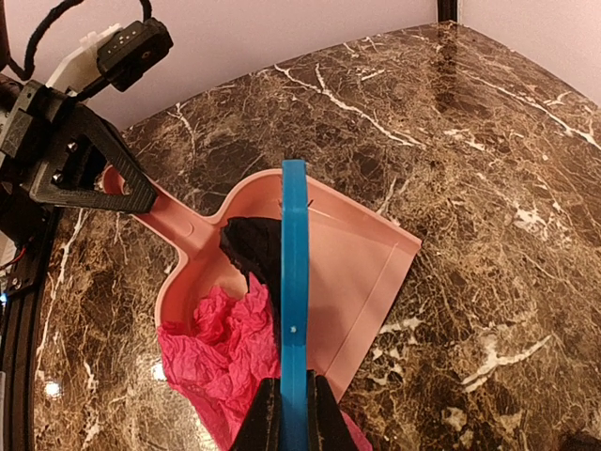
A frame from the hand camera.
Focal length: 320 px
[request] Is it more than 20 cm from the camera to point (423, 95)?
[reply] Yes
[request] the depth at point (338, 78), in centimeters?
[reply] Roughly 38.4 cm from the viewpoint.
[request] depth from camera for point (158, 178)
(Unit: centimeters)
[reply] I'd estimate 34.1 cm.
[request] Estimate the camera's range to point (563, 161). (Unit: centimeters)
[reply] Its depth is about 22.6 cm.
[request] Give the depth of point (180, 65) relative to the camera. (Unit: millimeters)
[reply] It's about 437 mm away.
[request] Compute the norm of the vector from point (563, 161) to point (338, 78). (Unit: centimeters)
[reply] It's about 28.4 cm.
